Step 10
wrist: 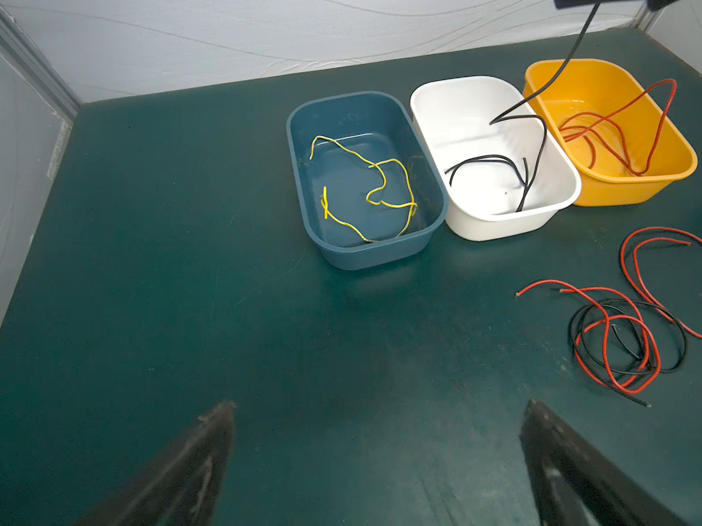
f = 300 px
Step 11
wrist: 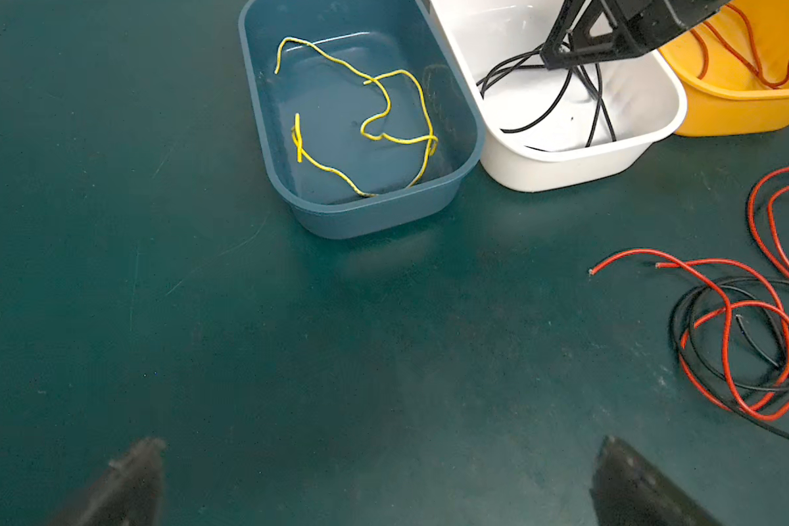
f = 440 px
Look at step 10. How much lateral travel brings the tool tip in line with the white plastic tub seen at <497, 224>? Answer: Right: 5.7 inches.
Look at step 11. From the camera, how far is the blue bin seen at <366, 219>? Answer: 12.6 inches.
